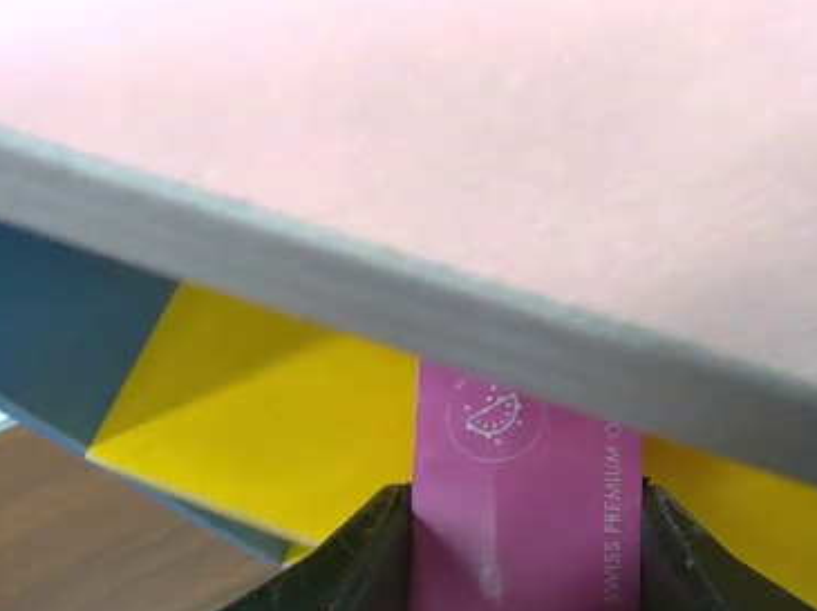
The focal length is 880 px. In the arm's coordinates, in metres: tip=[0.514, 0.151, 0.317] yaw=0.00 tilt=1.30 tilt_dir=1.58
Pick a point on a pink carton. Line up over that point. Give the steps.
Pink carton: pixel (527, 484)
Spot straight below the gripper: (524, 504)
Offset right in the image ≈ 0.002 m
Offset up in the image ≈ -0.005 m (measured in the arm's xy plane; from this camera angle, the point appears above the landing spot)
Image right, in the arm's axes = (cos(yaw), sin(yaw)) = (cos(0.00), sin(0.00)) = (1.000, 0.000)
Image up, in the arm's axes = (-sin(yaw), cos(yaw)) = (0.000, 1.000)
Move = offset right × image right + offset up × image up = 0.002 × (1.000, 0.000) + (-0.005) × (0.000, 1.000) = (0.002, -0.005) m
Target = tip + move = (0.514, 0.151) + (0.002, -0.005) = (0.516, 0.146) m
Length of the move = √(0.002² + (-0.005)²) = 0.005 m
Lined up before moving (within 0.02 m)? 0.005 < 0.02, so yes
